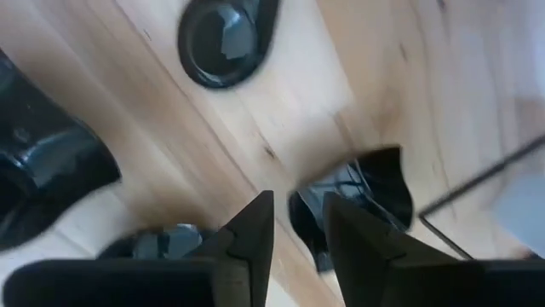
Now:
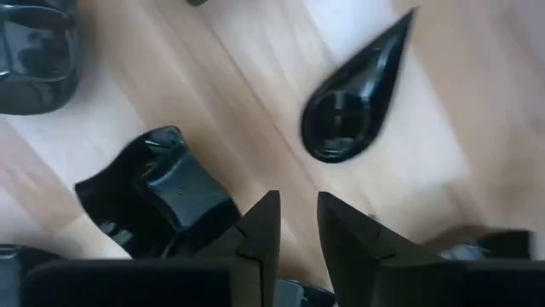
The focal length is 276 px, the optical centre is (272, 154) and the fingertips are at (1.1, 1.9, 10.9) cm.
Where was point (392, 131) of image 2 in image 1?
[280, 53]
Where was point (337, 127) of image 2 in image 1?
[222, 46]
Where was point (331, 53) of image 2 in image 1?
out of view
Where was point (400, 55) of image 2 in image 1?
out of view
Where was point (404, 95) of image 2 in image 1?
[290, 9]
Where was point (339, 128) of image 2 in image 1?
[224, 47]
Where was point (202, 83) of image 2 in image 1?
out of view
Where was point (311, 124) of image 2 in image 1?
[191, 41]
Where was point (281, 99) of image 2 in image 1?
[153, 12]
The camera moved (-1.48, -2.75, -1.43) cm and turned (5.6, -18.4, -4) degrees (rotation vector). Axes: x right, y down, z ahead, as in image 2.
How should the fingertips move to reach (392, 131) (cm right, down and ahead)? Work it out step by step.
In image 1: (280, 53)
Lens distortion: small
Without the rotation = (280, 53) rotated by (-5.6, 18.4, 4) degrees = (378, 81)
Disparity in y = 81 − 131 = -50 px
Pixels from centre = 81 − 154 = -73 px
Depth = (focal length × move down − pixels from centre × move ahead) / disparity = (276 × (-2.75) − (-73) × (-1.43)) / (-50) = (-759 − 104.39) / (-50) = -863.39 / (-50) = 17.3 cm
Right of the camera = (x − centre x) × depth / focal length = (392 − 272) × 17.3 / 276 = 7.5 cm
Down from the camera = (y − centre y) × depth / focal length = (131 − 154) × 17.3 / 276 = -1.4 cm
From the fingertips = (right, down, depth) − fingertips = (7.5, -1.4, 17.3) − (1.1, 1.9, 10.9) = (6.4, -3.3, 6.4) cm
Between the fingers? no
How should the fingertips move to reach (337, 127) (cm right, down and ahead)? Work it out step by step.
In image 1: (222, 46)
Lens distortion: small
Without the rotation = (222, 46) rotated by (-5.6, 18.4, 4) degrees = (318, 76)
Disparity in y = 76 − 127 = -51 px
Pixels from centre = 76 − 154 = -78 px
Depth = (focal length × move down − pixels from centre × move ahead) / disparity = (276 × (-2.75) − (-78) × (-1.43)) / (-51) = (-759 − 111.54) / (-51) = -870.54 / (-51) = 17.1 cm
Right of the camera = (x − centre x) × depth / focal length = (337 − 272) × 17.1 / 276 = 4.0 cm
Down from the camera = (y − centre y) × depth / focal length = (127 − 154) × 17.1 / 276 = -1.7 cm
From the fingertips = (right, down, depth) − fingertips = (4.0, -1.7, 17.1) − (1.1, 1.9, 10.9) = (2.9, -3.6, 6.2) cm
Between the fingers? no
